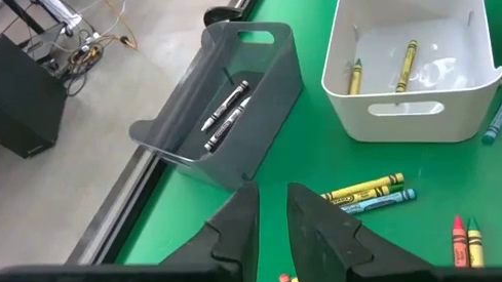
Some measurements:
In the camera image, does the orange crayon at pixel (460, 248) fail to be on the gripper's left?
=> Yes.
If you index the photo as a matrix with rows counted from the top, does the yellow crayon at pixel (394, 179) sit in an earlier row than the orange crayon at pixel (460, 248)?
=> Yes.
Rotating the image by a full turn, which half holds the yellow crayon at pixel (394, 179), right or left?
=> Right.
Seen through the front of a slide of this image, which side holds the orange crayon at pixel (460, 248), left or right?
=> Right.
